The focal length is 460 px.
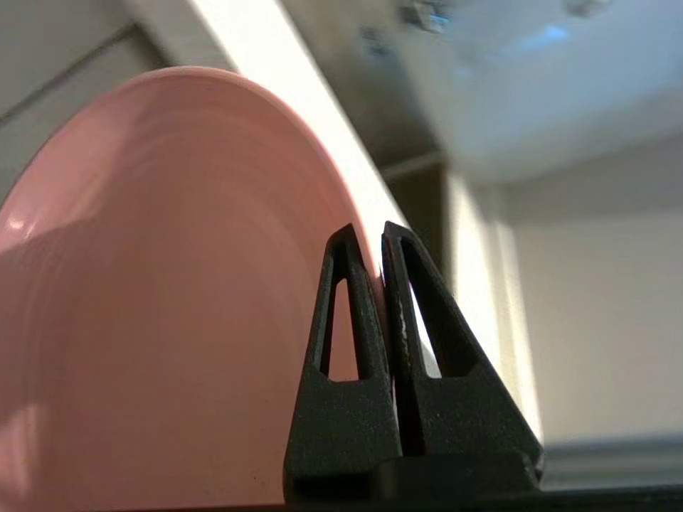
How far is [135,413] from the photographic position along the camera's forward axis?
193 mm

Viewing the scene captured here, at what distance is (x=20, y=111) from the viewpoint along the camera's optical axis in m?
0.39

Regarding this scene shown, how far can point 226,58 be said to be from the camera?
28.8 centimetres

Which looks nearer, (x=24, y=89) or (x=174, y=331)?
(x=174, y=331)

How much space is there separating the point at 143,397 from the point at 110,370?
0.86 inches

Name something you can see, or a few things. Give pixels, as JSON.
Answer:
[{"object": "plate", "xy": [154, 284]}]

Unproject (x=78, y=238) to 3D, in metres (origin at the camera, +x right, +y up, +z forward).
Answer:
(-0.113, 0.008, 0.197)

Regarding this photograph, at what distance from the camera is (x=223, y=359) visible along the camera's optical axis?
175 millimetres

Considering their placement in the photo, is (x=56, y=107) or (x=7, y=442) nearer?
(x=7, y=442)

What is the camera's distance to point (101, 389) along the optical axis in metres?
0.20

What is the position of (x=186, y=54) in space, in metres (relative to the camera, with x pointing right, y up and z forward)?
(-0.101, 0.131, 0.298)

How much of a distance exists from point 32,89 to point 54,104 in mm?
19

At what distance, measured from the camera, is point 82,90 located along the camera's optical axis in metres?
0.36

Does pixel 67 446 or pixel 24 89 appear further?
pixel 24 89

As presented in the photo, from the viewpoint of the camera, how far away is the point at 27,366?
203 mm

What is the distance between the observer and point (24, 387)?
20.2 cm

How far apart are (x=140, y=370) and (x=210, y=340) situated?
0.138 feet

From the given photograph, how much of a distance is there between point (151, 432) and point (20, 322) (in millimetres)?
78
